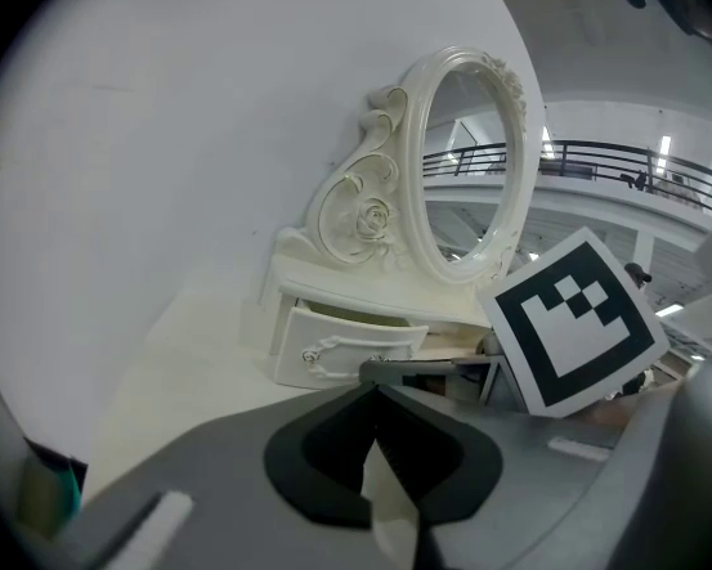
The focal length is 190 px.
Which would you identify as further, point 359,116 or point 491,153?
point 491,153

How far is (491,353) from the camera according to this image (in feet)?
0.27

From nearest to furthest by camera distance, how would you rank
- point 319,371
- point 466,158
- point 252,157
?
1. point 319,371
2. point 252,157
3. point 466,158

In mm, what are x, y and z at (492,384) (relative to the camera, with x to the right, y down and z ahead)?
(58, 43, 65)

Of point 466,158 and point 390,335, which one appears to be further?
point 466,158

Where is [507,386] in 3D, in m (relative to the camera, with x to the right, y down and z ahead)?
(0.062, 0.043, 0.061)

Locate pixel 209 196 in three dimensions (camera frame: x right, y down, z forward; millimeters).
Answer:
(-205, -123, 227)

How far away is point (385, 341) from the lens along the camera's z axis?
18.9cm

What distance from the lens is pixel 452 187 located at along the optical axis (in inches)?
141.10

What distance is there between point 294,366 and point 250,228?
214 millimetres

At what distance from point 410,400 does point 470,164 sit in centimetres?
498.4

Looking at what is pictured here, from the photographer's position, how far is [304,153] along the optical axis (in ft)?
0.87

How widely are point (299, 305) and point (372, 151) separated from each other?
0.845 ft

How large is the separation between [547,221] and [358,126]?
3864mm

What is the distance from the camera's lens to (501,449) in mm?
39

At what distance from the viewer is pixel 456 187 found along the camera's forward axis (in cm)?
350.4

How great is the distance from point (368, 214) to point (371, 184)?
53mm

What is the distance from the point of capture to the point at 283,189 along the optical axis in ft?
0.89

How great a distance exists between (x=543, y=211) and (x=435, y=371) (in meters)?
3.63

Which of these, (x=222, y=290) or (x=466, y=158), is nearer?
(x=222, y=290)

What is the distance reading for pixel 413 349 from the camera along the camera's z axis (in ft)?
0.73

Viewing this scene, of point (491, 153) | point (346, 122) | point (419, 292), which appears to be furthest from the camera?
point (491, 153)

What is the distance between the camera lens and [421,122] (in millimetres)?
269
